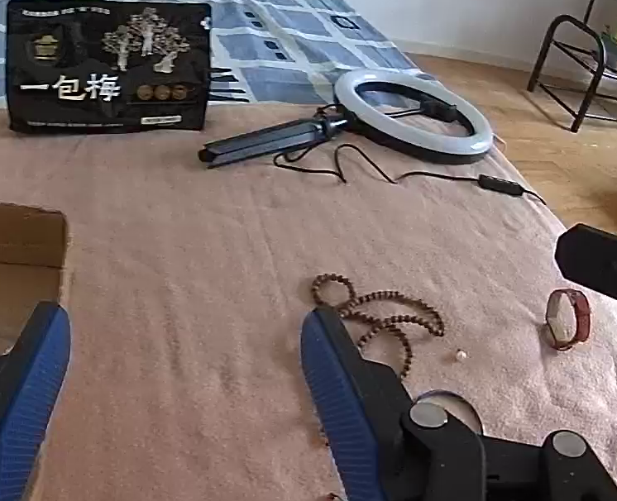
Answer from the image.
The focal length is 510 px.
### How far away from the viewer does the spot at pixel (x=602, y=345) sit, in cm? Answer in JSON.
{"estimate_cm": 48.3}

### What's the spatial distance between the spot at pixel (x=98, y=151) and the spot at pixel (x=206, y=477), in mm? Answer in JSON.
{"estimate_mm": 370}

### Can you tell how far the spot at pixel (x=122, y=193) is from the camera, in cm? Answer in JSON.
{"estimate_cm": 47.4}

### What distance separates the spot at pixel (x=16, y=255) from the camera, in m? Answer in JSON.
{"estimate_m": 0.366}

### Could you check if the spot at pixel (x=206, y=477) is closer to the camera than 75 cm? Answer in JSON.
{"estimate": true}

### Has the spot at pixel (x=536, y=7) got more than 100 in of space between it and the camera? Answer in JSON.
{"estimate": false}

